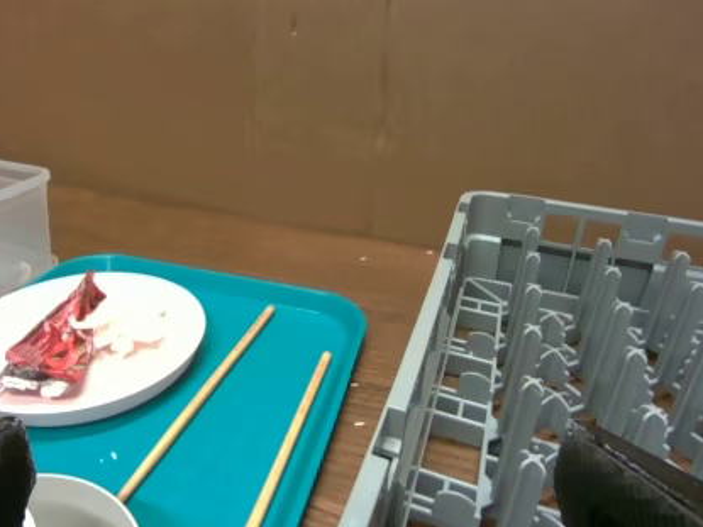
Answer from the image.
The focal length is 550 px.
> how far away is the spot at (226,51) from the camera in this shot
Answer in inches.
23.8 inches.
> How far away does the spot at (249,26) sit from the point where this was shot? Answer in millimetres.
584 millimetres.
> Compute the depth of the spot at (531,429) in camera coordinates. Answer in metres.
0.289 metres.
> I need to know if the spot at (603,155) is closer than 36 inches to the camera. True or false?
True.
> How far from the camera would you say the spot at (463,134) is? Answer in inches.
22.6 inches.
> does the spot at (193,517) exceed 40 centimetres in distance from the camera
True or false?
False.
